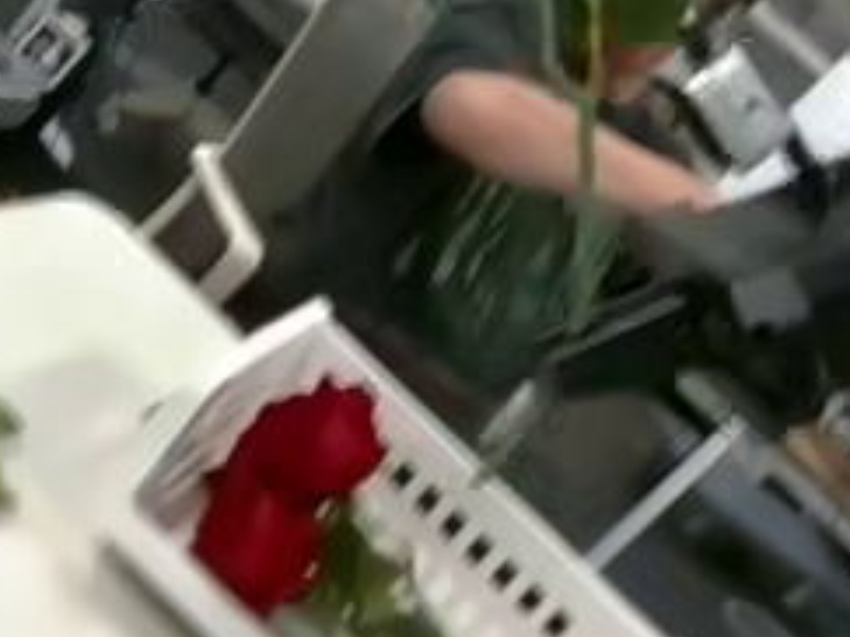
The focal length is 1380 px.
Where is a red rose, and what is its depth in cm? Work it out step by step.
Pixel: (250, 540)
Edges: (204, 511), (308, 581)
Apparent span = √((308 − 204)² + (581 − 511)²) = 125 px
Physical span ≈ 7.2 cm
Depth = focal length × physical span / apparent span = 1380 × 7.2 / 125 = 79.5 cm
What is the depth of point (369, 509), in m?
0.99
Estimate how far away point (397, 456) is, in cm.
98.1
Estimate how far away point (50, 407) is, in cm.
87.1
